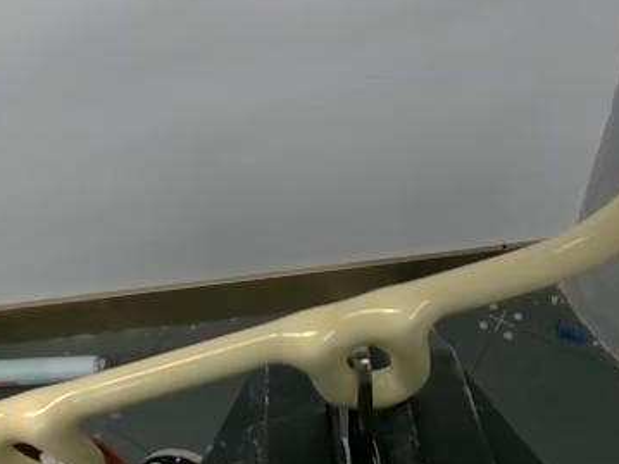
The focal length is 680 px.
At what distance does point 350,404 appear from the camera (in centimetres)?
7.2

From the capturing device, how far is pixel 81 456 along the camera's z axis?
0.079m

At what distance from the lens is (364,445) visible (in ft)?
0.233

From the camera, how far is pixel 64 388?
7.6 cm

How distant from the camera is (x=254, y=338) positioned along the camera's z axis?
7.3 centimetres

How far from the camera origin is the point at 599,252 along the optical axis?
2.92 inches

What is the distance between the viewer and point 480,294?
0.242 ft

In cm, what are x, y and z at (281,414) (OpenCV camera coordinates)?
(-0.3, 2.0, 7.2)

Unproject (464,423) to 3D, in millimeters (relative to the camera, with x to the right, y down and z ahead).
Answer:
(16, 20, 71)

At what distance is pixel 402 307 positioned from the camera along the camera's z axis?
7.2cm

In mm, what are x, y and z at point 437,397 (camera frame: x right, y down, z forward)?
(14, 18, 74)

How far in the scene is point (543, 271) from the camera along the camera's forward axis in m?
0.073
